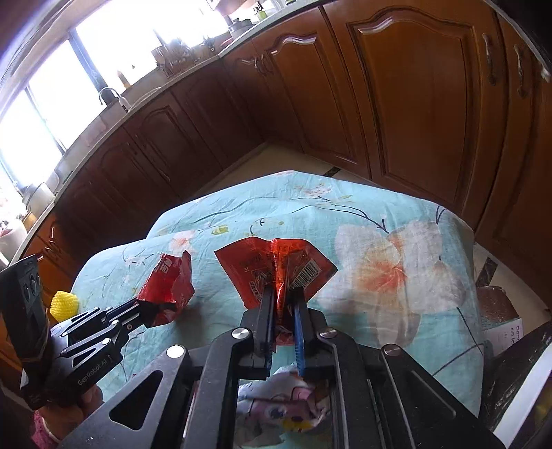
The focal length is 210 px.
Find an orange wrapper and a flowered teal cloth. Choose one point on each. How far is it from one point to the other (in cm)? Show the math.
Orange wrapper: pixel (254, 262), depth ≈ 11.6 cm
Flowered teal cloth: pixel (403, 287), depth ≈ 11.7 cm
Difference in the image plane ≈ 9.5 cm
Depth difference = 11.7 − 11.6 = 0.1 cm
Straight-line distance = √(difference in the image plane² + depth difference²) = √(9.5² + 0.1²) = 9.5 cm
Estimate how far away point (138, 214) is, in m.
1.168
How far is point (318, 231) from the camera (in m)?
0.174
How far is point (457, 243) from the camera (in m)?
0.117
